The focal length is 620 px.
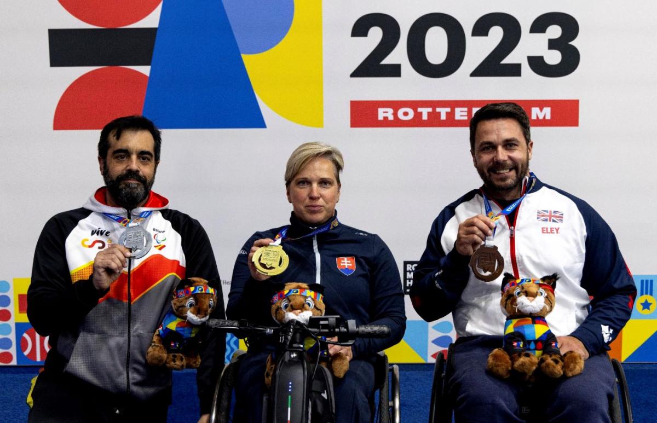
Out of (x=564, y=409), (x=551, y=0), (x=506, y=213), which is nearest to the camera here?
(x=564, y=409)

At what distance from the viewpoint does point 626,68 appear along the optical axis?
12.3ft

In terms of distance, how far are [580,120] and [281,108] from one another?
1.81m

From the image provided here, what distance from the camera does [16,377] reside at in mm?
3840

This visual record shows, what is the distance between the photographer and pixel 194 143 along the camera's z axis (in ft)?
12.5

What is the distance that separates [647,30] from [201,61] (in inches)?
106

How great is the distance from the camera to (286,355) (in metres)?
1.87

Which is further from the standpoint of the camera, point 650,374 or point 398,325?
point 650,374

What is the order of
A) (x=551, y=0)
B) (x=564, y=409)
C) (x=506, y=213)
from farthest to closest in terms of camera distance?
(x=551, y=0) → (x=506, y=213) → (x=564, y=409)

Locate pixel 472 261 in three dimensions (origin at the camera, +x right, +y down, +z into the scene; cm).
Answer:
(53, 19, 228)

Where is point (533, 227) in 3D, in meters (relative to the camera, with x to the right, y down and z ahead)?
(0.81, 0.06, 2.44)

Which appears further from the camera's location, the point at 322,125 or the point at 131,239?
the point at 322,125

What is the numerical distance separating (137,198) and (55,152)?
5.61 feet

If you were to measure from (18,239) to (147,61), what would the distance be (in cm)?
137

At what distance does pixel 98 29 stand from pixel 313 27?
1305 millimetres

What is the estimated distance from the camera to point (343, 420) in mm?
2129

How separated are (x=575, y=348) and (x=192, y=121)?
101 inches

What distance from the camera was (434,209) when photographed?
3.86 meters

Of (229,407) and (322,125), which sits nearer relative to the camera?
(229,407)

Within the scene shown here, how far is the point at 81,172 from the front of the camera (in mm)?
3840

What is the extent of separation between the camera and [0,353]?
3965mm

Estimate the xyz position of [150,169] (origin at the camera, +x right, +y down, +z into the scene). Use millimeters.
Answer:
(-720, -170, 2508)

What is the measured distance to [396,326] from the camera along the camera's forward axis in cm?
235
